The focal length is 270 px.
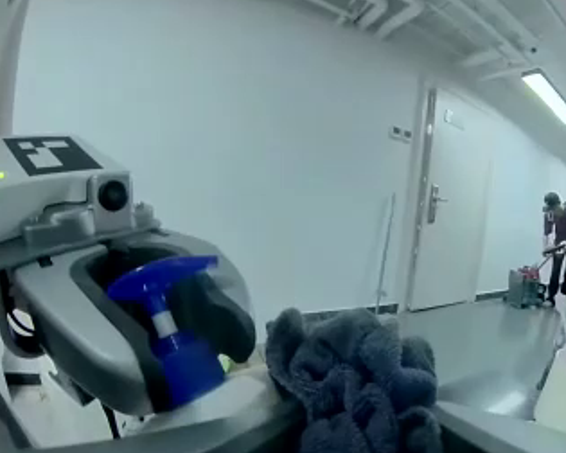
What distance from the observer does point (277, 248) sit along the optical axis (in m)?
1.85

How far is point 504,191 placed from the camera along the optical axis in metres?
2.26

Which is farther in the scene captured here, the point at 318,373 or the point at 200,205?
the point at 200,205

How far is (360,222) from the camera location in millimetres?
1948

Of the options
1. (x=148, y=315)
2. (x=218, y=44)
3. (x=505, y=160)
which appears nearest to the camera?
(x=148, y=315)

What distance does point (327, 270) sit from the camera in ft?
6.32

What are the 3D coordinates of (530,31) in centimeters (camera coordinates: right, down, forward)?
(167.6, -160.7, 128.7)

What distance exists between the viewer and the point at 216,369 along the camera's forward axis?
0.11 metres

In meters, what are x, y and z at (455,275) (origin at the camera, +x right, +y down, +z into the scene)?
(1.614, 0.449, 2.183)

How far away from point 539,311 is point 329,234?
253.9 centimetres

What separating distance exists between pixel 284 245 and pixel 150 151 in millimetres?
1008

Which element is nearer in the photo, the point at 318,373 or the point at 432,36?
the point at 318,373

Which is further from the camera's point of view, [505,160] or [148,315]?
[505,160]

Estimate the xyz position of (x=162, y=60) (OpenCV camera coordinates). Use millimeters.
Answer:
(-783, -1008, 1615)

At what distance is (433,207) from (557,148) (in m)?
2.63

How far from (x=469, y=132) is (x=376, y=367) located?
2777mm

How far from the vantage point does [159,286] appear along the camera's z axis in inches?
4.31

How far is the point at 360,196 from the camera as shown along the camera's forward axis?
1.93m

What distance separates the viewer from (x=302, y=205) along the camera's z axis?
6.103 ft

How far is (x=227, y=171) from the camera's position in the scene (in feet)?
5.74

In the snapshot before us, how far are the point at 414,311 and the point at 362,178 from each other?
126.5cm

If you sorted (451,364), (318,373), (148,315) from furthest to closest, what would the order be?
(451,364) → (148,315) → (318,373)

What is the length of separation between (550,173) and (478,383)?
10.668 feet
